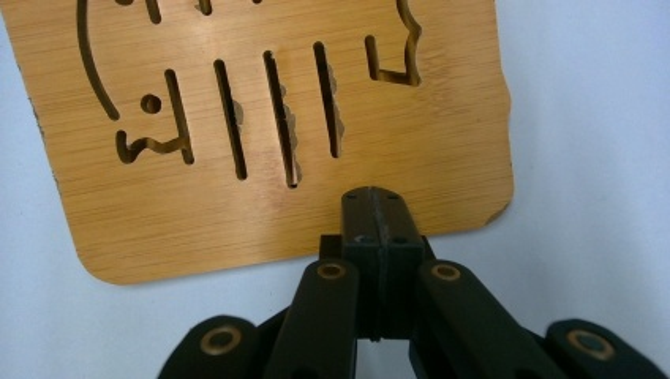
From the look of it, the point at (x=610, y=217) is 11.0 cm from the camera.
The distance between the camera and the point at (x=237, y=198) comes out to 10.7 cm.
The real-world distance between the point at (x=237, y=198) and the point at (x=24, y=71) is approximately 7.4 cm.
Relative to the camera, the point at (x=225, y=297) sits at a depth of 11.3 cm.
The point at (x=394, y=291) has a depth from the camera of 7.2 cm.
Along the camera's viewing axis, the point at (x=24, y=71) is 10.2 cm out.
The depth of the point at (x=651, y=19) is 12.0 cm.
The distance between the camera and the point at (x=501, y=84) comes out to 10.1 cm.
